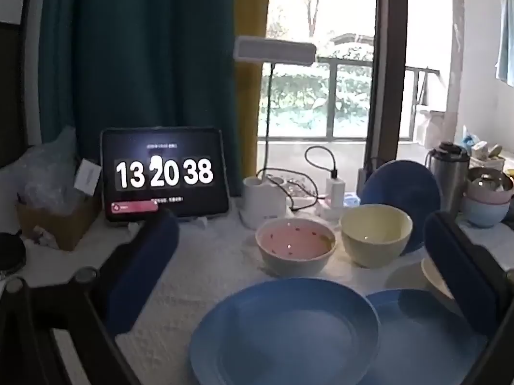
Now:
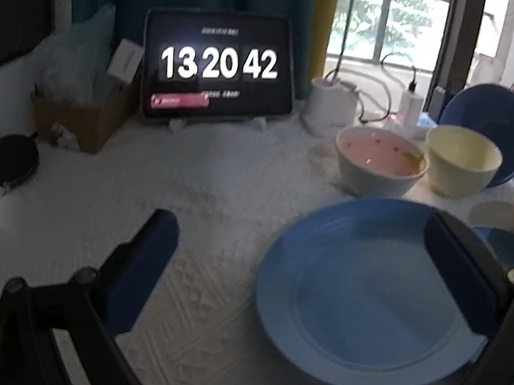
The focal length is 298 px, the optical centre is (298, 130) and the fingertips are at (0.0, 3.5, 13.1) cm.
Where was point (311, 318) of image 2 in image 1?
[232, 369]
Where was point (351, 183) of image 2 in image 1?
[272, 267]
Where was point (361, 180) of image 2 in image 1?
[278, 265]
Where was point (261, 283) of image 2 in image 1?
[193, 344]
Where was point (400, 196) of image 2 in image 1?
[314, 274]
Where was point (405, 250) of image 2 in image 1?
[313, 317]
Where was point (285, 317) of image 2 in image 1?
[211, 367]
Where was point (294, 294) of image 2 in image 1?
[219, 352]
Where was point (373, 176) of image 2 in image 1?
[285, 261]
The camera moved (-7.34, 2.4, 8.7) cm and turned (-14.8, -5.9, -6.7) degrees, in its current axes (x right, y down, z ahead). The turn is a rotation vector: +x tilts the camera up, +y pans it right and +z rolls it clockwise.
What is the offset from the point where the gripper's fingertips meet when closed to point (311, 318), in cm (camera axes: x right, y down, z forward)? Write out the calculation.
In image 1: (232, 369)
Lens distortion: too large to triangulate
Depth by eye ~ 19.0 cm
Right of the camera ~ 1.0 cm
Down from the camera ~ 14.1 cm
From the fingertips = (right, down, depth) - fingertips = (1.0, 14.1, 19.0) - (0.0, 3.5, 13.1) = (1.0, 10.6, 5.9) cm
Would the fingertips close on that exact spot? no
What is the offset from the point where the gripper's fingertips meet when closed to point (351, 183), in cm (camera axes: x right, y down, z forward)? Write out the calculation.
In image 1: (272, 267)
Lens distortion: too large to triangulate
Depth by eye ~ 33.3 cm
Right of the camera ~ 6.2 cm
Down from the camera ~ 6.1 cm
From the fingertips = (right, down, depth) - fingertips = (6.2, 6.1, 33.3) - (0.0, 3.5, 13.1) = (6.2, 2.6, 20.2) cm
Would the fingertips close on that exact spot? no
